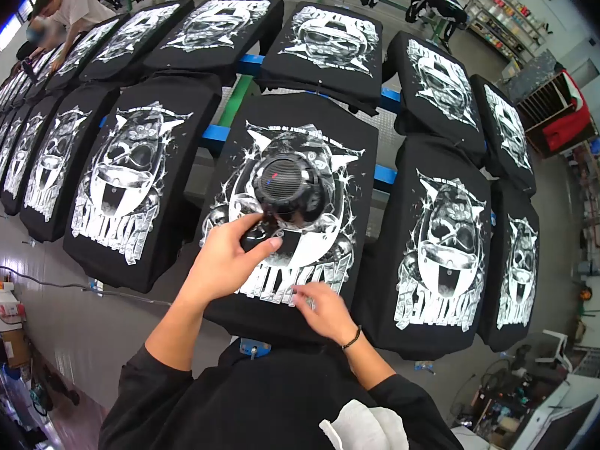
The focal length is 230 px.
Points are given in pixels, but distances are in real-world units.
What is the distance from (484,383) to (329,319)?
253.4 cm

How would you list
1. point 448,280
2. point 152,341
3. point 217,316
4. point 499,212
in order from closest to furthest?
point 152,341 → point 217,316 → point 448,280 → point 499,212

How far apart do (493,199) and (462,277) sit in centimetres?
42.8

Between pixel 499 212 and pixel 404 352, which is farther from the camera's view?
pixel 499 212

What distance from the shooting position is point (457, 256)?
583 millimetres

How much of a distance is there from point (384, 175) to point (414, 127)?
22.3 cm

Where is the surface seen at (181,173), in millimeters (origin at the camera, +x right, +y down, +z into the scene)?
(-325, -141, 562)

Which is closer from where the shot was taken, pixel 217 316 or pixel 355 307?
pixel 217 316

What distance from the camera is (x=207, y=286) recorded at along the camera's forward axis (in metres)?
0.240

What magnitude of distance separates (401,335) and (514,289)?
59.5 centimetres

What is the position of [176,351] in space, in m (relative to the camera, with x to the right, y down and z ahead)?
(-0.172, 0.175, 0.251)

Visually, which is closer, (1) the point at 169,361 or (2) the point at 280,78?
(1) the point at 169,361

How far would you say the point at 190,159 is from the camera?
591mm

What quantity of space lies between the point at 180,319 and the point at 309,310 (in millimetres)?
237

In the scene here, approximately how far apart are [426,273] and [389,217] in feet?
0.634

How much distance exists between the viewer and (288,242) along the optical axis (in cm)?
53.9

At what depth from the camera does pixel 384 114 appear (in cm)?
161.7

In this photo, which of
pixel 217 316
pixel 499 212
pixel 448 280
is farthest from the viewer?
pixel 499 212

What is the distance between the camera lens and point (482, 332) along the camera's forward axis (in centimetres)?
59.4

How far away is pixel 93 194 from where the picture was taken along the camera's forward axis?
48.9 cm

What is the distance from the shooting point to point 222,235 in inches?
10.45

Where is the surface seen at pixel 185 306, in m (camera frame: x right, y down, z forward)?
(-0.138, 0.098, 0.240)

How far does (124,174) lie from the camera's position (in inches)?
20.17
